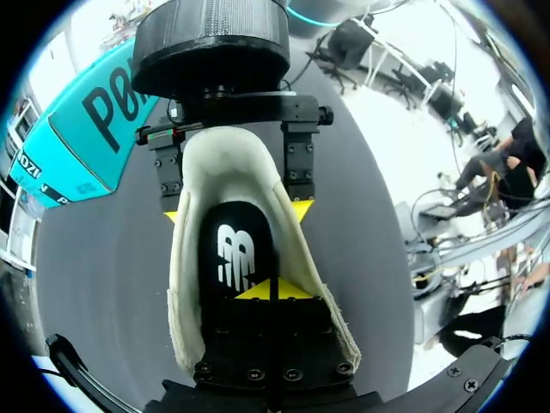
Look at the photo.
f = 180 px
Where along the depth axis is the insole at x=235, y=253, counting from the camera? Answer in a sentence.

It's 13.2 centimetres away.

How far away does the point at x=132, y=236 sit from the point where this was shot? Tell me briefly.

Roughly 16.1 centimetres from the viewpoint.

the point at x=404, y=97 or the point at x=231, y=157 nearer to camera
Tell me briefly.

The point at x=231, y=157, it seems.

What's the camera's distance to the point at x=375, y=247? Tell me briefly.

Roughly 18.8 centimetres.

